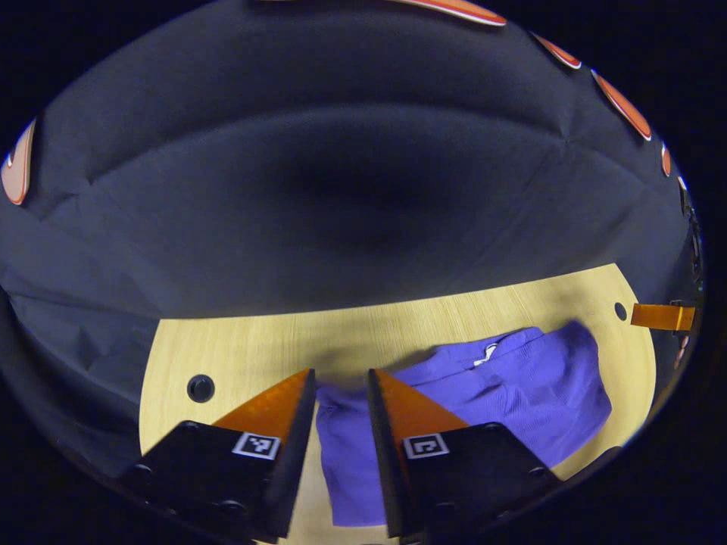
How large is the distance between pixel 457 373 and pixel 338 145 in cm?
30.0

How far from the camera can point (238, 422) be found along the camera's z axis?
0.209 feet

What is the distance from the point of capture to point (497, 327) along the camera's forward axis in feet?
1.031

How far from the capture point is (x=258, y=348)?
31.5 centimetres

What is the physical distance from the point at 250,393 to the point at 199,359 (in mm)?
110

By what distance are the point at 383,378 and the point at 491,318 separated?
0.275 m

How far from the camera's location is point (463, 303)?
0.350 metres

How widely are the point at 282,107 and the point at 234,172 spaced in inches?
2.15

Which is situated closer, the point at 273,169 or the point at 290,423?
the point at 290,423

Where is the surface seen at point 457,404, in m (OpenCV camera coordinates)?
(0.116, 0.175, 0.233)

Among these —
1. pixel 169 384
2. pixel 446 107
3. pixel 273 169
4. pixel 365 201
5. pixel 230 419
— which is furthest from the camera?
pixel 169 384

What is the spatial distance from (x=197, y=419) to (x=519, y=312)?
513 mm

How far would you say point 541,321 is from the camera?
31.1 centimetres

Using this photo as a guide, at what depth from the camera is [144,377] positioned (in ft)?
0.768

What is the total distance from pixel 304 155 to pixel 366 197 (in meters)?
0.053

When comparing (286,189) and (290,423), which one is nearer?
(290,423)

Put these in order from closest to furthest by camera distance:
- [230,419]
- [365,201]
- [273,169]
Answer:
1. [230,419]
2. [273,169]
3. [365,201]

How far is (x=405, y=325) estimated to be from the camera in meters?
0.333

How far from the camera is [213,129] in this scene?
0.090 meters

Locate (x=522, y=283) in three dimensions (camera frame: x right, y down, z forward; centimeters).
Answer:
(28.6, 2.0, 36.7)

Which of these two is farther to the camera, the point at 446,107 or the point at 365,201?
the point at 365,201

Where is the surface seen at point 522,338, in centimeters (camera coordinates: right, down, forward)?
(23.5, 10.5, 28.5)

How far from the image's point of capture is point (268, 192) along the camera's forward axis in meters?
0.139
